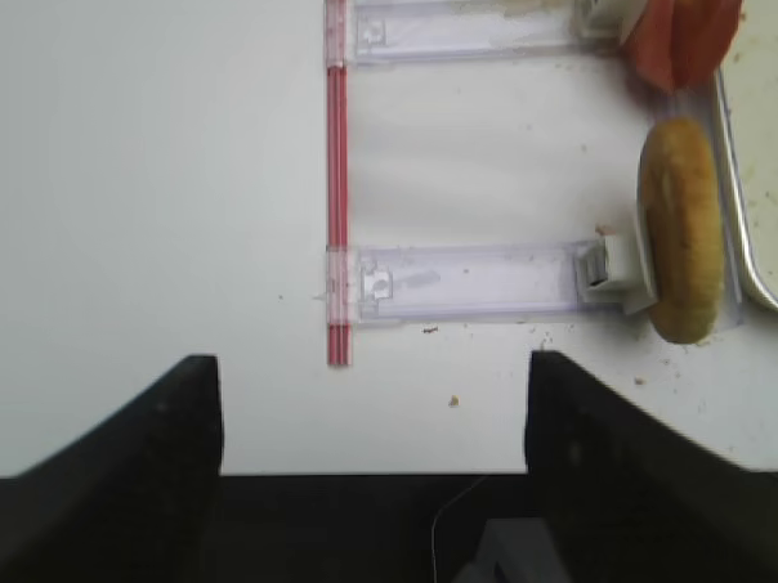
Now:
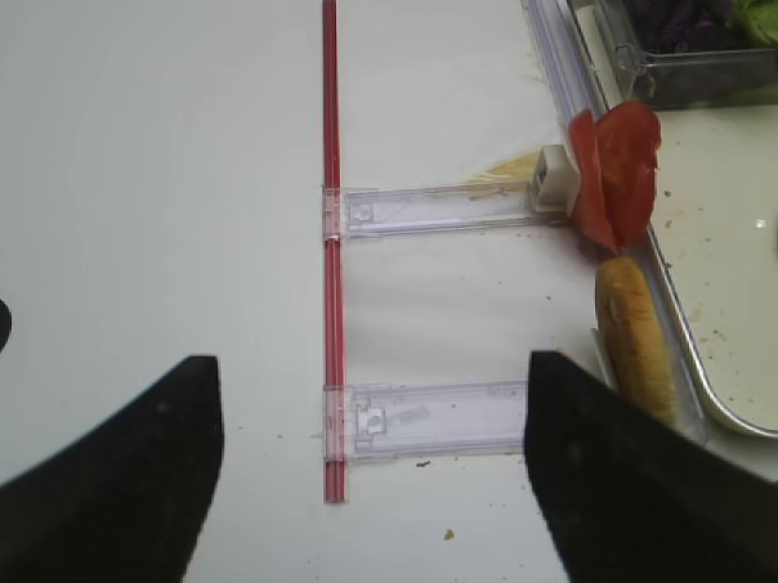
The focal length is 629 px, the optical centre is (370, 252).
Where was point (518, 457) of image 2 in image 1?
[532, 326]
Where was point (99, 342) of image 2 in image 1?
[76, 186]
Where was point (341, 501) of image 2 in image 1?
[345, 365]
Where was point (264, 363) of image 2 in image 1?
[260, 216]
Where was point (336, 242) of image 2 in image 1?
[341, 70]
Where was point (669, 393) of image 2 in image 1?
[718, 294]
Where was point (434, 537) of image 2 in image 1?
[439, 403]
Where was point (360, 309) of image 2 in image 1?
[366, 156]
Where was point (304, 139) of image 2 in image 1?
out of view
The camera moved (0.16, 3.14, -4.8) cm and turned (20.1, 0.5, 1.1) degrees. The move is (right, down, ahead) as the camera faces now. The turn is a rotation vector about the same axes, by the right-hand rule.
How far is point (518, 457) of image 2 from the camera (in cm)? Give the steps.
Same point in image 1: (532, 326)
Lens distortion: small
Without the rotation = (532, 326) rotated by (-20.1, -0.5, -1.1) degrees = (548, 566)
Disparity in y = 566 − 457 = 109 px
Pixels from centre = 566 − 252 = 314 px
Depth = (focal length × move down − pixels from centre × move ahead) / disparity = (629 × 3.14 − 314 × (-4.8)) / 109 = (1975.06 − (-1507.2)) / 109 = 3482.26 / 109 = 31.9 cm
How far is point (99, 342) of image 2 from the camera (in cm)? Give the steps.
Same point in image 1: (76, 186)
Lens distortion: small
Without the rotation = (76, 186) rotated by (-20.1, -0.5, -1.1) degrees = (62, 416)
Disparity in y = 416 − 342 = 74 px
Pixels from centre = 416 − 252 = 164 px
Depth = (focal length × move down − pixels from centre × move ahead) / disparity = (629 × 3.14 − 164 × (-4.8)) / 74 = (1975.06 − (-787.2)) / 74 = 2762.26 / 74 = 37.3 cm
